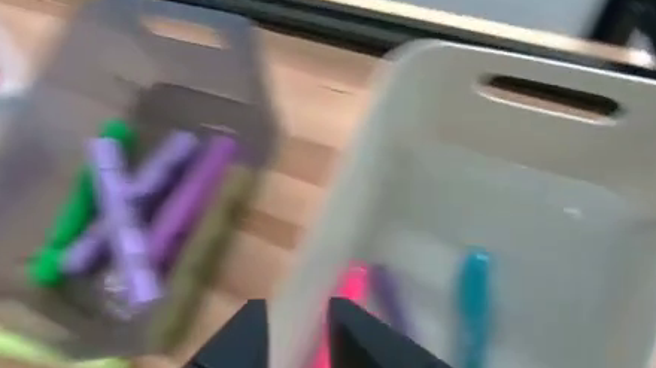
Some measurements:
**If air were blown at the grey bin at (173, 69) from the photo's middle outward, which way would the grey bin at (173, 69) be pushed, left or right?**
Left.

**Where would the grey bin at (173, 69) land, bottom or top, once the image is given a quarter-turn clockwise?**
Top.

